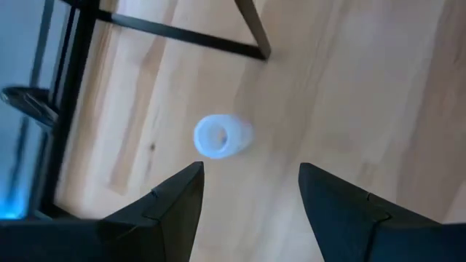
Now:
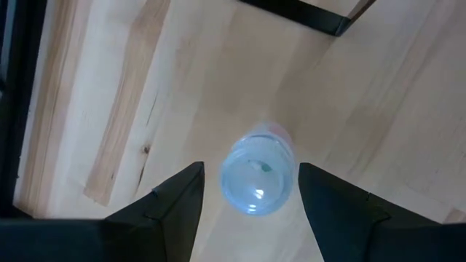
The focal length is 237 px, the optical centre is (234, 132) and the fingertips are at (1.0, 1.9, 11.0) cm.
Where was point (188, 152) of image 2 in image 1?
[183, 146]
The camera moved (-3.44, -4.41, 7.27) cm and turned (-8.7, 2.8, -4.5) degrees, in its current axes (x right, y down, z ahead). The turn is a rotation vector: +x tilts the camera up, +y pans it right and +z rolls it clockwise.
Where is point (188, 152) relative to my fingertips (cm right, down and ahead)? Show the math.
Same point in image 1: (183, 146)
Lens distortion: small
Without the rotation = (183, 146) rotated by (8.7, -2.8, 4.5) degrees = (171, 105)
Parallax in y = 105 - 152 = -47 px
Pixels from centre = 105 - 132 = -27 px
Depth = (focal length * move down - pixels from centre * move ahead) / parallax = (237 * (-4.41) - (-27) * 7.27) / (-47) = (-1045.17 - (-196.29)) / (-47) = -848.88 / (-47) = 18.1 cm
Right of the camera = (x - centre x) * depth / focal length = (188 - 234) * 18.1 / 237 = -3.5 cm
Down from the camera = (y - centre y) * depth / focal length = (152 - 132) * 18.1 / 237 = 1.5 cm
Offset = (right, down, depth) - fingertips = (-3.5, 1.5, 18.1) - (1.0, 1.9, 11.0) = (-4.5, -0.4, 7.1) cm
Would closing now pinch that exact spot? no
